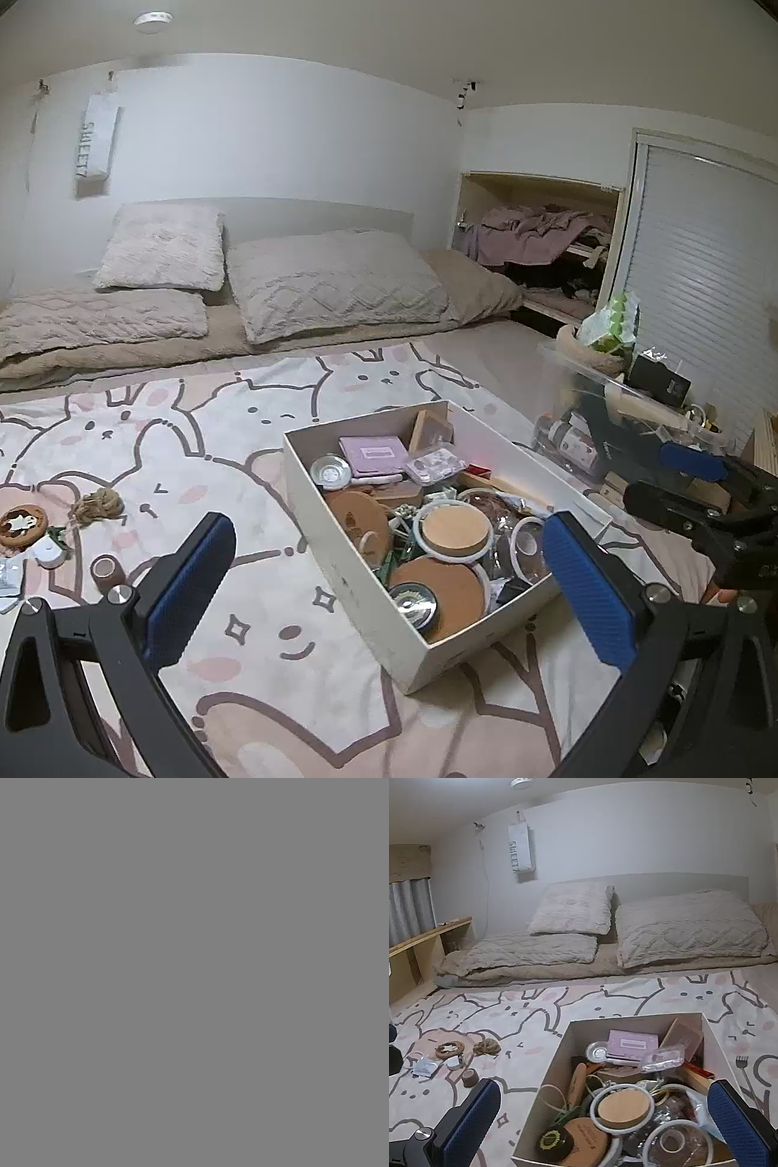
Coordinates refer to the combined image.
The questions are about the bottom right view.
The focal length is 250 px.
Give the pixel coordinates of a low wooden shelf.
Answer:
(443,936)

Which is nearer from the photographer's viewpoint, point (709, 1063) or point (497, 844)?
point (709, 1063)

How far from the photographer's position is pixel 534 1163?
0.606 ft

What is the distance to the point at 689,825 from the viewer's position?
3.631 feet

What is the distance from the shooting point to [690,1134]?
21.0 centimetres

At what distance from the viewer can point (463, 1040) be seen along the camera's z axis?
689 millimetres

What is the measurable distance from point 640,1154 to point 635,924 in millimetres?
964

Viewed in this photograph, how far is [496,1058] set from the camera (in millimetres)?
577

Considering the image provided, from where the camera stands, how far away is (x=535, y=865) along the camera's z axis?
4.363 feet

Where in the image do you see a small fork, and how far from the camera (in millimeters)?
(742, 1063), 393 millimeters

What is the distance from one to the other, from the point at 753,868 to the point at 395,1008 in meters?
2.086

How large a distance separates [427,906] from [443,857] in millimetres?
357

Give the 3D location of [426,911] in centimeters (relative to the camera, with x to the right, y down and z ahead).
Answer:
(-109.4, -46.2, 143.3)

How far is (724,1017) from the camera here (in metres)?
0.557

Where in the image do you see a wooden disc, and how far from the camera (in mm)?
[450, 1049], 630 mm

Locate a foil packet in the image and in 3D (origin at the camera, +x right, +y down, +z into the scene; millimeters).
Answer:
(426,1067), at (-448, 242, 547)

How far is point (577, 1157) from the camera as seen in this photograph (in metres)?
0.221

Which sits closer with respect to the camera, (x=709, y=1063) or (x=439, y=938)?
(x=709, y=1063)

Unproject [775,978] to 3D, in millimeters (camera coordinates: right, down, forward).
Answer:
(684, -7, 684)

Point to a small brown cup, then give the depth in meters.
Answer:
[470, 1078], 0.481 meters

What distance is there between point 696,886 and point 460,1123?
4.714ft

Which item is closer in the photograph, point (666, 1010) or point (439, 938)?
point (666, 1010)
